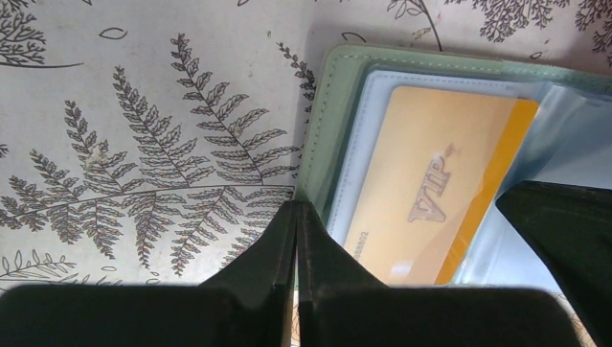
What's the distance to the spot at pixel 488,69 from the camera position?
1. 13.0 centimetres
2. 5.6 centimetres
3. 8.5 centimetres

1

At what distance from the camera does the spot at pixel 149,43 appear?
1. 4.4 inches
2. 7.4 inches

1

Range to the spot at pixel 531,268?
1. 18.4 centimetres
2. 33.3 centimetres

1

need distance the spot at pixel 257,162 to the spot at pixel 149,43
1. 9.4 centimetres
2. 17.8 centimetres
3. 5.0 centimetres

3

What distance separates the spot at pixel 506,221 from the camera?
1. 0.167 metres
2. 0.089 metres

1

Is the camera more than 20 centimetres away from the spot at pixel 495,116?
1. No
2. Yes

1

